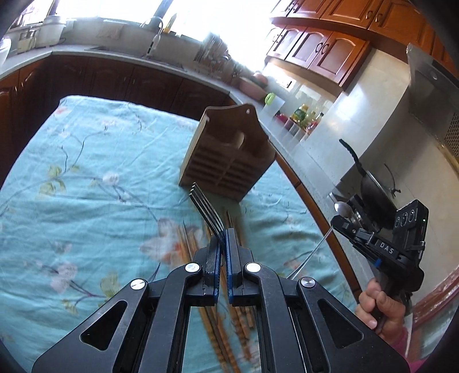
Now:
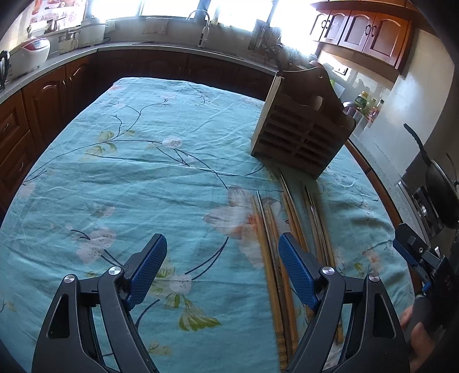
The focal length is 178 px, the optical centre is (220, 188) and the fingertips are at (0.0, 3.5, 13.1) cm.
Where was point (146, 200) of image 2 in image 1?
[95, 237]
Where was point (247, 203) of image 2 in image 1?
[173, 233]
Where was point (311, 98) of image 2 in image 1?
[235, 134]
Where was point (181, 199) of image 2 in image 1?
[121, 233]
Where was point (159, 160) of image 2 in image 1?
[101, 198]
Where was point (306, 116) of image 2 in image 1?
[227, 153]
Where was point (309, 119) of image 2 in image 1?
[230, 156]
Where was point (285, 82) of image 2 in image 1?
[210, 122]
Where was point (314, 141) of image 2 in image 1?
[235, 173]
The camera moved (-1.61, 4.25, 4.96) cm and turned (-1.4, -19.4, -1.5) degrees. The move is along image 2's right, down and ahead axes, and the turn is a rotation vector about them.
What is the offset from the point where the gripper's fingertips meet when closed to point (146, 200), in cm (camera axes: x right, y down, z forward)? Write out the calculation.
Same point in image 1: (95, 237)
Lens distortion: too large to triangulate
Depth ≈ 18.1 cm
Right of the camera ≈ -8.1 cm
Down from the camera ≈ 1.4 cm
From the fingertips = (right, down, depth) - fingertips = (-8.1, 1.4, 18.1) - (0.0, 3.5, 13.1) = (-8.1, -2.1, 5.0) cm
Would the fingertips close on that exact spot? no
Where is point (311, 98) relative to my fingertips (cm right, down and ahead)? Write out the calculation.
Same point in image 1: (235, 134)
Lens distortion: too large to triangulate
Depth ≈ 23.1 cm
Right of the camera ≈ 14.6 cm
Down from the camera ≈ -14.3 cm
From the fingertips = (right, down, depth) - fingertips = (14.6, -14.3, 23.1) - (0.0, 3.5, 13.1) = (14.6, -17.8, 10.0) cm
Would the fingertips close on that exact spot? no
